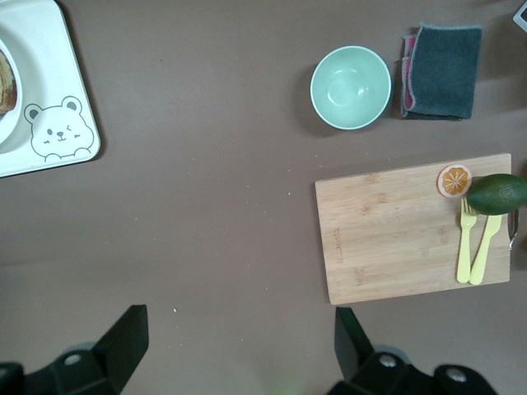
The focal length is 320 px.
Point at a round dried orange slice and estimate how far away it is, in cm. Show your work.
Pixel: (454, 180)
Endpoints: (437, 180), (471, 180)
Size in the image = 471 − 437 = 34 px
True size ≈ 5.6 cm
Distance = focal length × true size ÷ size in the image = 320 × 5.6 ÷ 34 = 52.7 cm
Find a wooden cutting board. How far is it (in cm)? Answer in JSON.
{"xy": [390, 230], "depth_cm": 56.0}
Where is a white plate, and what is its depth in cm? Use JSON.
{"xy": [10, 119], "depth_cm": 54.8}
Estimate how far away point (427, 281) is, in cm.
58.1
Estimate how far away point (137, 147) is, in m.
0.557
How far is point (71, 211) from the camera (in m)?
0.586
